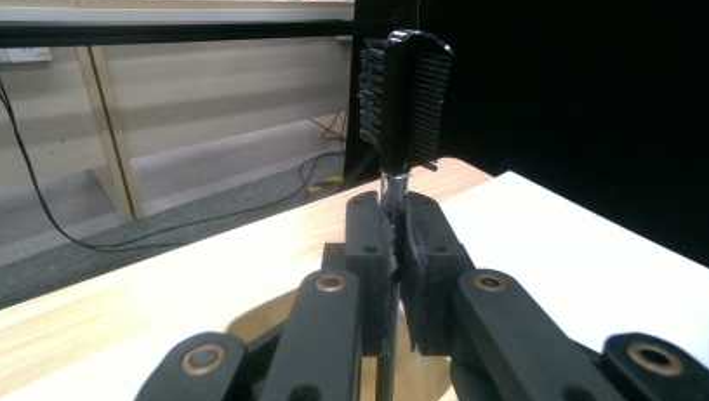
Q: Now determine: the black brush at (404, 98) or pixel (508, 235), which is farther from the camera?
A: pixel (508, 235)
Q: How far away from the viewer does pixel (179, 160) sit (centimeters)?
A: around 157.8 cm
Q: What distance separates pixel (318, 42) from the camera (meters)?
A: around 1.551 m
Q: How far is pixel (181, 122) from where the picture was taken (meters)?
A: around 1.310 m
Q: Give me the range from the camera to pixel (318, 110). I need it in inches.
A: around 68.1 in
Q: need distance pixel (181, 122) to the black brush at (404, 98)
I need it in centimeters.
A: around 139.2 cm
